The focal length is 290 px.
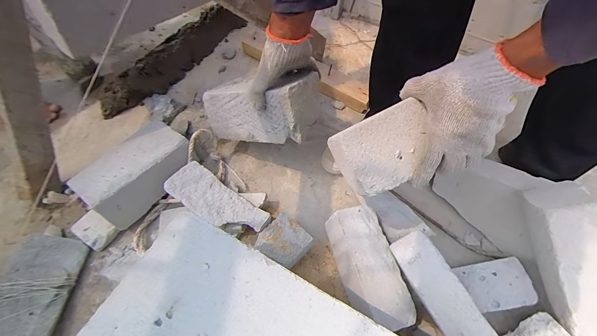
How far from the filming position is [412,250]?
462mm

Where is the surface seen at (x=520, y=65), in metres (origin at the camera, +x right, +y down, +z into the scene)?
(0.218, -0.100, 0.288)

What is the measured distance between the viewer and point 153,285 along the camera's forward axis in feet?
1.054

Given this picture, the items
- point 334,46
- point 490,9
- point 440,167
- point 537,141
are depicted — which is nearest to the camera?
point 440,167

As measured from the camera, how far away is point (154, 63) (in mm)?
730

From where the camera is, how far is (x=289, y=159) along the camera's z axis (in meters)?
0.666

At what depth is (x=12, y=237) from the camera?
1.905ft

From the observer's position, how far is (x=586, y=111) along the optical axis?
49.8 centimetres

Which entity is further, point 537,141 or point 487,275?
point 537,141

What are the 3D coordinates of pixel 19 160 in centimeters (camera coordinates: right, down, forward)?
(-50.4, -1.3, 53.0)

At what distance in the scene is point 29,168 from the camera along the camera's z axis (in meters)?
0.548

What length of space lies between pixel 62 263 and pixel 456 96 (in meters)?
0.676

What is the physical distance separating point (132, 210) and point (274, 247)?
279mm

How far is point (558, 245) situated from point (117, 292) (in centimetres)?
54.0

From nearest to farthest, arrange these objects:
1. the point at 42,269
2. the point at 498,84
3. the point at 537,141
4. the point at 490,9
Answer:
1. the point at 498,84
2. the point at 42,269
3. the point at 537,141
4. the point at 490,9

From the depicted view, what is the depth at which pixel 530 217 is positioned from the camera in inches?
18.80

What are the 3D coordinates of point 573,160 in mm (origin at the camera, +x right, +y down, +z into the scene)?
(497, -13, 530)

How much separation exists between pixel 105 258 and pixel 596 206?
77.4cm

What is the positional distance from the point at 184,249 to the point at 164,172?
0.276m

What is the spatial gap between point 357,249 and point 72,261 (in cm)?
51.1

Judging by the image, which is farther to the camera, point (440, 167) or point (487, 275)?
point (487, 275)

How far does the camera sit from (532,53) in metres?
0.277

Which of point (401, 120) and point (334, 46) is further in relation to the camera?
point (334, 46)
